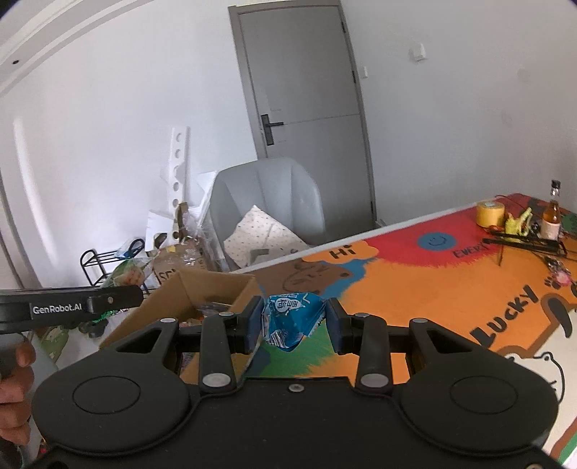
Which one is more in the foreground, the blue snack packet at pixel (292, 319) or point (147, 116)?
The blue snack packet at pixel (292, 319).
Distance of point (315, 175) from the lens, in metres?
Roughly 2.040 m.
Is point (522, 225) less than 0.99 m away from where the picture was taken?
Yes.
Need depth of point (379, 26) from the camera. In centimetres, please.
Roughly 124.5 cm.
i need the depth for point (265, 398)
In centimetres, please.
Roughly 5.2 cm.
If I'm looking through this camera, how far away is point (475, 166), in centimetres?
Roughly 98.6 cm.
